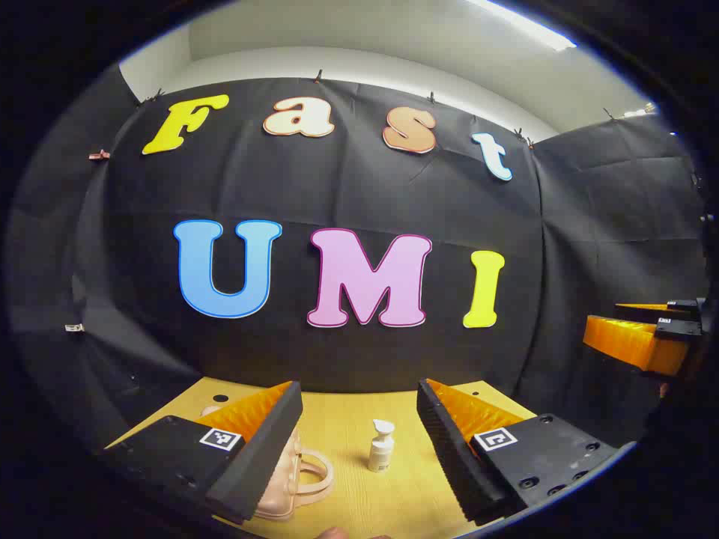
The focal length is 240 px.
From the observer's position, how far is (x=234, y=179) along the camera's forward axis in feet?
2.128

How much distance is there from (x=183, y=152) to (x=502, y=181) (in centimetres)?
125.9

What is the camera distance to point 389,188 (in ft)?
2.398

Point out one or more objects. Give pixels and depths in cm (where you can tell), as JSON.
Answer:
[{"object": "counter", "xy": [346, 419], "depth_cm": 60.0}, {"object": "small white pump bottle", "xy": [380, 445], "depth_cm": 34.7}, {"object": "looped handle", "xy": [316, 471]}]

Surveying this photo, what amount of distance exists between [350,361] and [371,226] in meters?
0.490

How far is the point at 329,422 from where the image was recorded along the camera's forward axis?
1.882 feet

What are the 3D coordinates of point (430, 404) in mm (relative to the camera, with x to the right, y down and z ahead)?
(37, 82, 107)

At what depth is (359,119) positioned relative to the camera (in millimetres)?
717

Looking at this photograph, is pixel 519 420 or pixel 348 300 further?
pixel 348 300

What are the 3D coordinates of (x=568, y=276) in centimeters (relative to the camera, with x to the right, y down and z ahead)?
(87.8, 2.8, 73.3)

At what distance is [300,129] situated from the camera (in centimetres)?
68.4

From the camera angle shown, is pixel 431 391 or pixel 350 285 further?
pixel 350 285

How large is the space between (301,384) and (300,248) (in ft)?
1.687

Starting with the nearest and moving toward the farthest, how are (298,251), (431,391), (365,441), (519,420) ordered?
(519,420) < (431,391) < (365,441) < (298,251)

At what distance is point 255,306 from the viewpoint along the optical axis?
2.153ft

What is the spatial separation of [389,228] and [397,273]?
0.157m

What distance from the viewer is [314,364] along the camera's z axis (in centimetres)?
72.1

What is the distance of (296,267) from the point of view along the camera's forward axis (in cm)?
68.9
